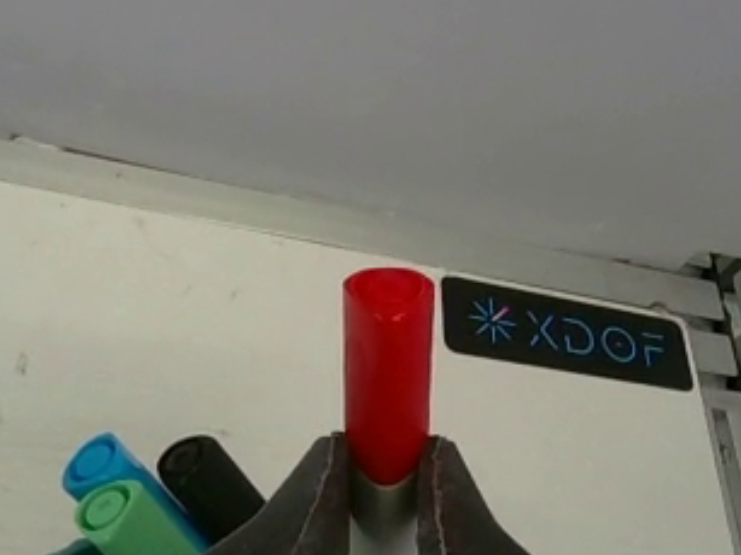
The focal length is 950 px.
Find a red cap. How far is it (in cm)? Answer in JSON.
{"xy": [389, 302], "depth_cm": 12.8}
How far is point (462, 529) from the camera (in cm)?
10.4
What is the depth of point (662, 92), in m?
0.353
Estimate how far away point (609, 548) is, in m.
0.336
